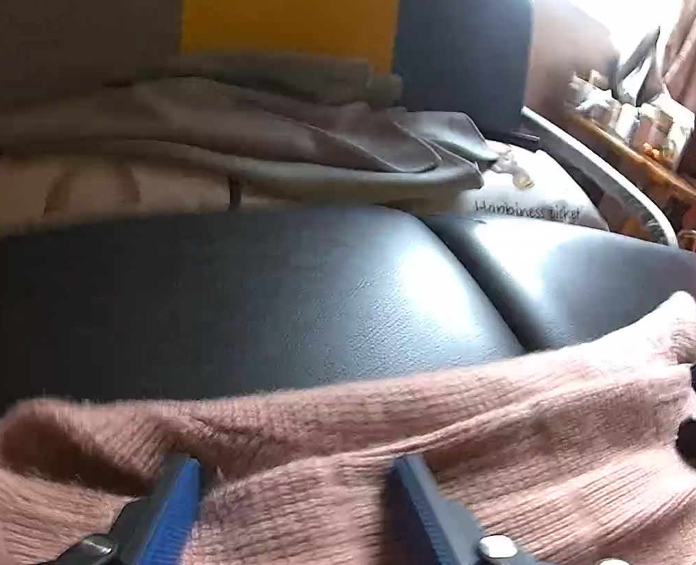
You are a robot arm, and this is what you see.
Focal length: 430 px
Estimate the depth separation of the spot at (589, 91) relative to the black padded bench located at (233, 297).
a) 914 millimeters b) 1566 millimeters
a
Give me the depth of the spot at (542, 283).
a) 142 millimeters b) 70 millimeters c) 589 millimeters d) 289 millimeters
d
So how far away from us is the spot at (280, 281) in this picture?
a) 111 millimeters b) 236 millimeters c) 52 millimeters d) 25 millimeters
b
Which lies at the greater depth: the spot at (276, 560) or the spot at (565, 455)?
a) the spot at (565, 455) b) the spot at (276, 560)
a
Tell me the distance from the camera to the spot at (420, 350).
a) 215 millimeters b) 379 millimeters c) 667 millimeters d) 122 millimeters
a
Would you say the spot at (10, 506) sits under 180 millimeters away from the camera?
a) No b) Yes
b
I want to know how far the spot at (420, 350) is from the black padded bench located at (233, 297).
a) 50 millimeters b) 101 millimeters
b
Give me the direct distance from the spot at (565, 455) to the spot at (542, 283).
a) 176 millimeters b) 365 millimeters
a
